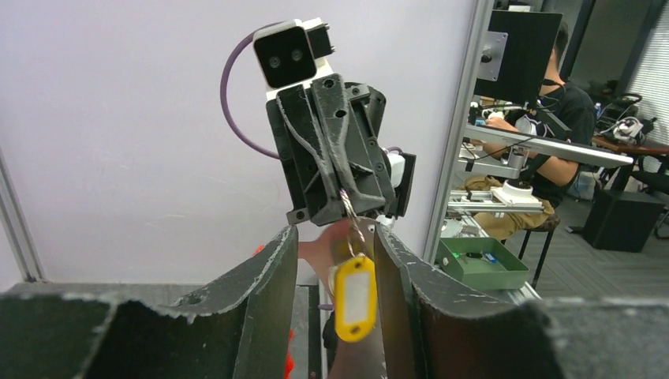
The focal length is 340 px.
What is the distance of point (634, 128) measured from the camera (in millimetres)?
2672

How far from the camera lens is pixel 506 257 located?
0.999 metres

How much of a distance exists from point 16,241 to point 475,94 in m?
1.210

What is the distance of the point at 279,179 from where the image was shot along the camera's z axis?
822mm

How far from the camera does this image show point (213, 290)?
0.082 meters

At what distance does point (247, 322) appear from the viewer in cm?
6.6

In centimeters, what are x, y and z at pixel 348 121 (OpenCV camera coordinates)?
(0.5, -4.5, 22.3)

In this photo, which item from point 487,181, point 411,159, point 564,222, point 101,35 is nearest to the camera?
point 411,159

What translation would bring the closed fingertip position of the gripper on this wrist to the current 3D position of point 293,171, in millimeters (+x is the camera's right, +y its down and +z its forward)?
(-33, -32, 105)

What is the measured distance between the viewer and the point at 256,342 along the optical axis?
7.3 cm

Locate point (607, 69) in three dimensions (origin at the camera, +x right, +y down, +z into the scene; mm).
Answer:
(3156, -1423, 3982)

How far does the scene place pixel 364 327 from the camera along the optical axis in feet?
0.568

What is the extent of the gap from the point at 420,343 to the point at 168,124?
0.811m

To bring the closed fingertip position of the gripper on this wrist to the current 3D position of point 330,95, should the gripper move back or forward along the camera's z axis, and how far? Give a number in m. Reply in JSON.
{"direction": "forward", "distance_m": 0.091}

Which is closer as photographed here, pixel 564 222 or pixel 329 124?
pixel 329 124

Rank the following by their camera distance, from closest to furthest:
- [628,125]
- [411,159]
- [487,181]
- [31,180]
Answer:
[411,159] → [31,180] → [487,181] → [628,125]

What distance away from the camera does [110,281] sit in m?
0.897

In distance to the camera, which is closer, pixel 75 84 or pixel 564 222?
pixel 75 84

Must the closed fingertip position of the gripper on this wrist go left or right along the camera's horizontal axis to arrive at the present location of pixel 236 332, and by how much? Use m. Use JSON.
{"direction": "left", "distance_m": 0.016}

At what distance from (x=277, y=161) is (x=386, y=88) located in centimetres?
30.2

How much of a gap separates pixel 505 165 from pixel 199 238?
836 mm

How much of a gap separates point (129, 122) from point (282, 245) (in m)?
0.784

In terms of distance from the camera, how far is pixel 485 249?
1.065 meters

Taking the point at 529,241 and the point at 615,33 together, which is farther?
the point at 615,33

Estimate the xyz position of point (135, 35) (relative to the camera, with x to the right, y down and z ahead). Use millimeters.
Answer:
(-412, -311, 678)

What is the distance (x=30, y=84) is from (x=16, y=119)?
0.089m

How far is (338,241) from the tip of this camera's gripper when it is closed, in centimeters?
2.6
